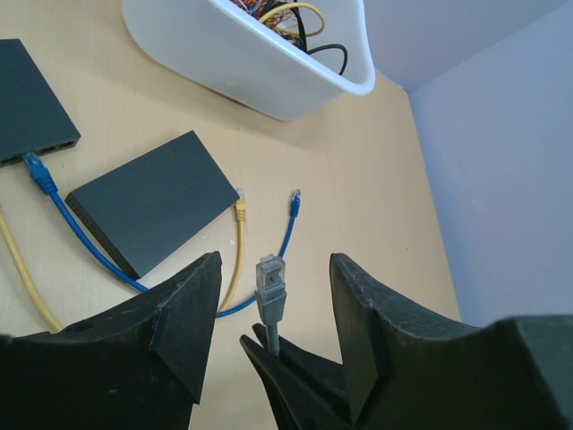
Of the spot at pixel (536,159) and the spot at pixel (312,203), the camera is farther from the spot at pixel (536,159).
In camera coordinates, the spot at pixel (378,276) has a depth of 63 centimetres.
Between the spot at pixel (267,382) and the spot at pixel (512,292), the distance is 75 centimetres.
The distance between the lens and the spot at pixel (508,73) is 81 centimetres.
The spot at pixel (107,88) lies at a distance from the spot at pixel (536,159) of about 82 centimetres.
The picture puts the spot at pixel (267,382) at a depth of 21 centimetres.
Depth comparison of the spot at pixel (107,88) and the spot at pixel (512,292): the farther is the spot at pixel (512,292).
